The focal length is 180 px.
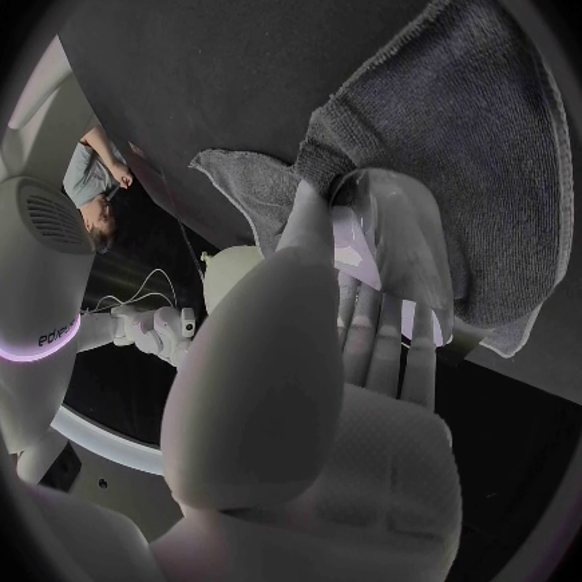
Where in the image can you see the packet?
(395, 242)

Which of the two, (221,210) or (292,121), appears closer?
(292,121)

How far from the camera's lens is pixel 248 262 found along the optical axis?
29.8 cm

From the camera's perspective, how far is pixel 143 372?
1.052 meters

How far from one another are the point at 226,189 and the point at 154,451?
182.3 centimetres

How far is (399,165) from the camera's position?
2.84 inches

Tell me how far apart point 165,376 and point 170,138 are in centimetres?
147.1

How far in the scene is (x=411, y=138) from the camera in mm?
58

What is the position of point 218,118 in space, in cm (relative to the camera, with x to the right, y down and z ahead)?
(-5.2, -9.9, 10.2)

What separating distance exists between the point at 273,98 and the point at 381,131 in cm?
5.7

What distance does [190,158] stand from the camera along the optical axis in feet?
0.552

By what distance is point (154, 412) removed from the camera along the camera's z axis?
3.612 feet

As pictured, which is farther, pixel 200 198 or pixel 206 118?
pixel 200 198

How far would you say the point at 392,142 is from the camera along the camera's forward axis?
64 millimetres

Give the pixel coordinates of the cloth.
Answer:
(480, 143)

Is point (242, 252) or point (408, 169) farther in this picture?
point (242, 252)

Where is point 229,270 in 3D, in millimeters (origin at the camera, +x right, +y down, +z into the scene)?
(-102, -27, 292)

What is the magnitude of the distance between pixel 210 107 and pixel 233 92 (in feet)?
0.093

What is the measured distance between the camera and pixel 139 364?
103.3 cm
